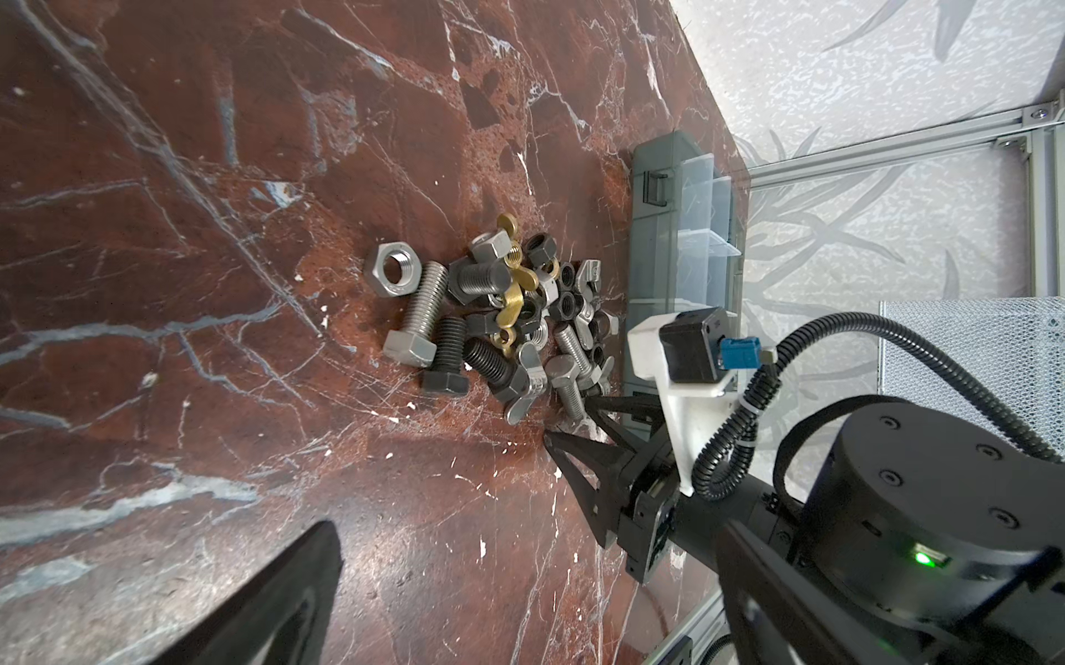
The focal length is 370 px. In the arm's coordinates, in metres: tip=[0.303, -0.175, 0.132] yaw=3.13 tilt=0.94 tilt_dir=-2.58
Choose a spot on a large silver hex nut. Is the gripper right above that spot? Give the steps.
Large silver hex nut: pixel (390, 250)
Going straight down, the gripper lands at: (334, 445)
Gap right in the image ≈ 0.020 m
Gap up in the image ≈ 0.085 m
Image right, in the arm's axes = (cos(yaw), sin(yaw)) = (cos(3.13), sin(3.13)) = (-1.000, 0.012)
Image up, in the arm's axes = (-sin(yaw), cos(yaw)) = (-0.012, -1.000)
Move = gap right * image right + gap up * image up = 0.020 * (-1.000, 0.012) + 0.085 * (-0.012, -1.000) = (-0.021, -0.085) m
Goal = tip + move = (0.303, -0.175) + (-0.021, -0.085) = (0.282, -0.260) m
Distance to move = sqrt((-0.021)^2 + (-0.085)^2) = 0.088 m
Lined up (within 0.02 m)? 0.088 >= 0.02, so no
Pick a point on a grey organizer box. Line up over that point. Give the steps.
Grey organizer box: pixel (663, 285)
Going straight down, the gripper lands at: (334, 445)
Gap right in the image ≈ 0.271 m
Gap up in the image ≈ 0.087 m
Image right, in the arm's axes = (cos(yaw), sin(yaw)) = (cos(3.13), sin(3.13)) = (-1.000, 0.012)
Image up, in the arm's axes = (-sin(yaw), cos(yaw)) = (-0.012, -1.000)
Move = gap right * image right + gap up * image up = 0.271 * (-1.000, 0.012) + 0.087 * (-0.012, -1.000) = (-0.272, -0.084) m
Goal = tip + move = (0.303, -0.175) + (-0.272, -0.084) = (0.031, -0.259) m
Distance to move = sqrt((-0.272)^2 + (-0.084)^2) = 0.285 m
Lined up before the move (within 0.02 m)? 0.285 >= 0.02, so no
